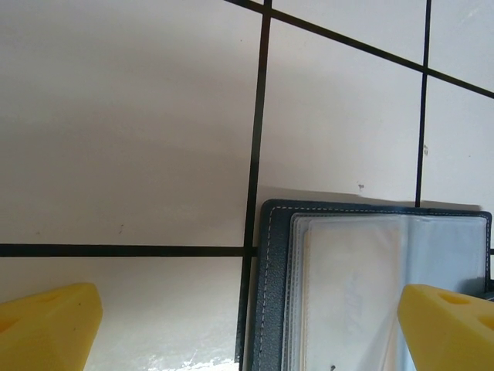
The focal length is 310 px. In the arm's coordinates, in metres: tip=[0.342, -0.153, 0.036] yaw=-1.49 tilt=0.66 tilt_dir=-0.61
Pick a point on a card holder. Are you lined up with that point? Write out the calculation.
Card holder: pixel (371, 287)
Where the gripper would land, going straight down: (219, 278)
Offset right in the picture ~ 0.069 m
Offset up in the picture ~ -0.010 m
Picture right, in the arm's axes = (cos(yaw), sin(yaw)) = (cos(-1.49), sin(-1.49)) = (0.081, -0.997)
Picture up, in the arm's axes = (-sin(yaw), cos(yaw)) = (0.997, 0.081)
Move = offset right * picture right + offset up * picture up = 0.069 * (0.081, -0.997) + (-0.010) * (0.997, 0.081) = (-0.004, -0.070) m
Target = tip + move = (0.342, -0.153) + (-0.004, -0.070) = (0.338, -0.223) m
Length of the move = sqrt((-0.004)**2 + (-0.070)**2) = 0.070 m
Lined up (within 0.02 m)? 0.070 >= 0.02, so no
